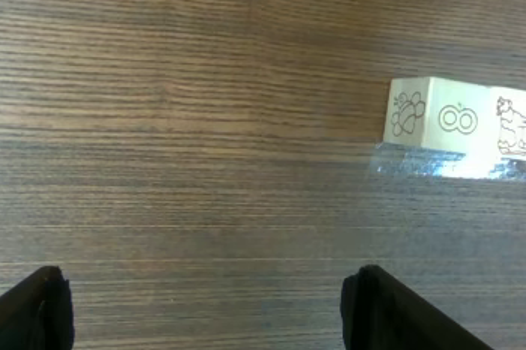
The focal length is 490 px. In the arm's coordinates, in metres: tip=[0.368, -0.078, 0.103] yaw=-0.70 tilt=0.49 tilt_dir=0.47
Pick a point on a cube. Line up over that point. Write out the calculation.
Cube: at (462, 117)
Where the gripper would land: (156, 196)
Error right in the image ≈ 0.125 m
Error up in the image ≈ 0.035 m
Image right, in the arm's axes = (cos(yaw), sin(yaw)) = (cos(-0.70), sin(-0.70)) = (0.765, -0.644)
Image up, in the arm's axes = (-sin(yaw), cos(yaw)) = (0.644, 0.765)
Move = error right * image right + error up * image up = 0.125 * (0.765, -0.644) + 0.035 * (0.644, 0.765) = (0.118, -0.054) m
Goal = tip + move = (0.368, -0.078) + (0.118, -0.054) = (0.486, -0.132) m
Distance to move = sqrt(0.118^2 + (-0.054)^2) = 0.130 m
Lined up before the move (within 0.02 m)? 0.130 >= 0.02, so no
